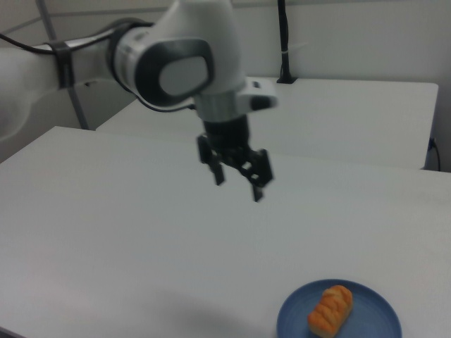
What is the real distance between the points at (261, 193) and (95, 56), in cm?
34.4
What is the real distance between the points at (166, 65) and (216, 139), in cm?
17.3
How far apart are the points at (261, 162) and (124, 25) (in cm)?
29.2
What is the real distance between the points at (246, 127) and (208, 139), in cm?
6.5
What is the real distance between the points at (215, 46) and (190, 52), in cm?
4.5
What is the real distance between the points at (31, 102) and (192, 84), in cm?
20.2
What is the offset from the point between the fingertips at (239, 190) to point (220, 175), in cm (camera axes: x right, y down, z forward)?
-3.4, -2.7, 1.8
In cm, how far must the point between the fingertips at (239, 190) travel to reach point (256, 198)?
5.1
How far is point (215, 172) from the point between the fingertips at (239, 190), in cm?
5.4
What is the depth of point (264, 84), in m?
0.663
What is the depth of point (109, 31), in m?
0.629
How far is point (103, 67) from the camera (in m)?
0.628
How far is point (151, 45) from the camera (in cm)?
54.4
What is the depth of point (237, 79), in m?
0.623
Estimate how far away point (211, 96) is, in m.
0.624
